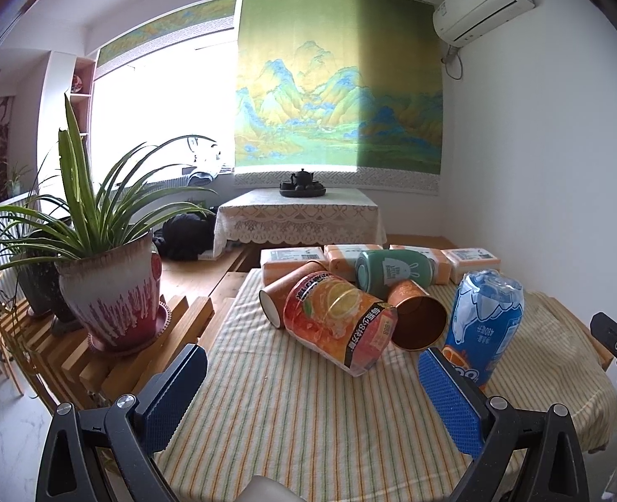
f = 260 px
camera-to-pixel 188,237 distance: 52.0 in
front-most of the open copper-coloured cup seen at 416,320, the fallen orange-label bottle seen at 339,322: The fallen orange-label bottle
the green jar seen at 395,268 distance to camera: 13.9 in
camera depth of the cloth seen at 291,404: 8.2 in
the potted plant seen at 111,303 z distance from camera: 9.1 in
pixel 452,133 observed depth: 60.4 in
